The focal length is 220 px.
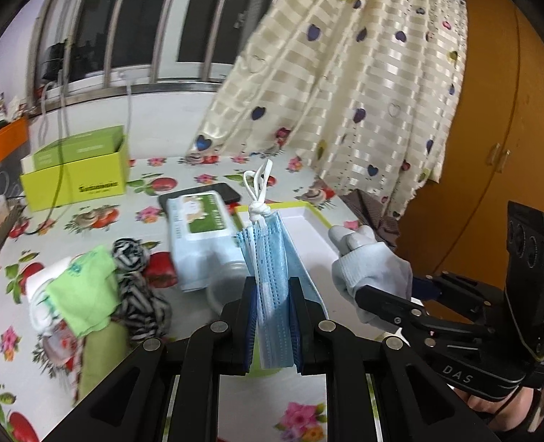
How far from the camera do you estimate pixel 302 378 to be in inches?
7.66

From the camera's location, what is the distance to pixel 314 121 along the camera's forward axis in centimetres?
64.2

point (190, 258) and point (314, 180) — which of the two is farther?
point (314, 180)

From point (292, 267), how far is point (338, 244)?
0.206 ft

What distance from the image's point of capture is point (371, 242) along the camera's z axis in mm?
161

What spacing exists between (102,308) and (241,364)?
0.201 metres

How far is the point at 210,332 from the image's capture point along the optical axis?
7.4cm

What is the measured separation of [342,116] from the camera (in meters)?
0.595

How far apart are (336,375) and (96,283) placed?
0.821 ft

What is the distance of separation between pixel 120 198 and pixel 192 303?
0.297m

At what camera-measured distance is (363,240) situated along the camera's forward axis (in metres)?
0.162

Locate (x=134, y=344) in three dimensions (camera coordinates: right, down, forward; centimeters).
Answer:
(-15.1, 13.4, 17.8)

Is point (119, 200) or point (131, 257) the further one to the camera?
point (119, 200)

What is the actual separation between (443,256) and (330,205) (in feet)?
2.445

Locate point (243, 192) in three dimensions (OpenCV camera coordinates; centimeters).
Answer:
(-6.4, -6.2, 48.5)

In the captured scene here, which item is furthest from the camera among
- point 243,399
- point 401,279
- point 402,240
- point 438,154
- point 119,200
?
point 402,240

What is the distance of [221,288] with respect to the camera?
0.210 meters

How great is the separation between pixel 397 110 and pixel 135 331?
899 mm

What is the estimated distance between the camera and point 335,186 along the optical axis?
87.3cm

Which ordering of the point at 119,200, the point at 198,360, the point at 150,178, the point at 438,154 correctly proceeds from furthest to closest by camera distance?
the point at 438,154 → the point at 150,178 → the point at 119,200 → the point at 198,360

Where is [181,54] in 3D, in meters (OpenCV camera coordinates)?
(-0.256, -0.481, 0.460)

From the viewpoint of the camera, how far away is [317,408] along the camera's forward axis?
0.541ft

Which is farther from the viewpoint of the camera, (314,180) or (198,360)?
(314,180)
